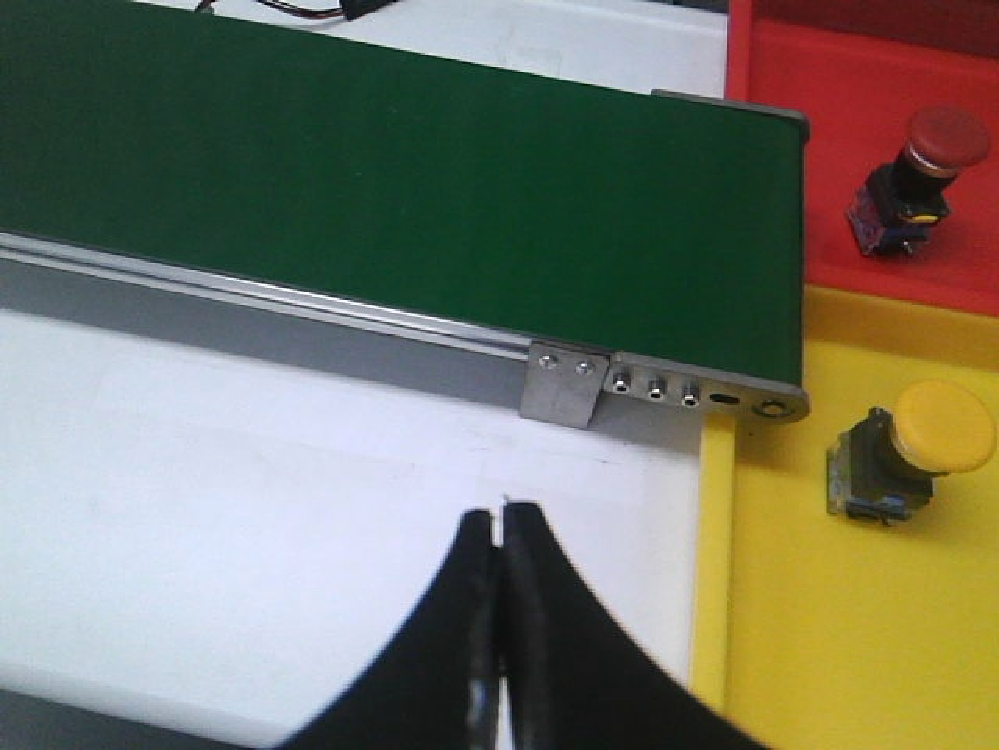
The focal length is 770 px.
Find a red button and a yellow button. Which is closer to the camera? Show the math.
Red button: at (921, 164), depth ≈ 37.5 cm
Yellow button: at (913, 447), depth ≈ 29.2 cm
Depths: 29.2 < 37.5
Answer: yellow button
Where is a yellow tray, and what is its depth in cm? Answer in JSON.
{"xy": [843, 627], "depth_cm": 32.8}
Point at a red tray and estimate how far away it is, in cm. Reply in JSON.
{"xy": [796, 94], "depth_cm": 49.1}
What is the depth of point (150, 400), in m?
0.37
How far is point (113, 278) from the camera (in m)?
0.34
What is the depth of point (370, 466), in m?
0.36
